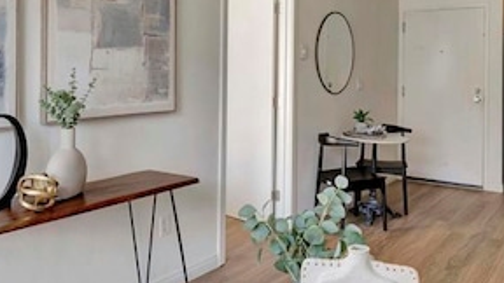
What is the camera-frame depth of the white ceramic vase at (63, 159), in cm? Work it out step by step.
Edges: (59, 129), (81, 193)
Real size parallel to the image plane: about 26.5 cm
Apparent size = sqrt((81 - 59)^2 + (193 - 129)^2) = 68 px
Focal length: about 520 px
Distance = focal length * real size / apparent size = 520 * 26.5 / 68 = 202.6 cm
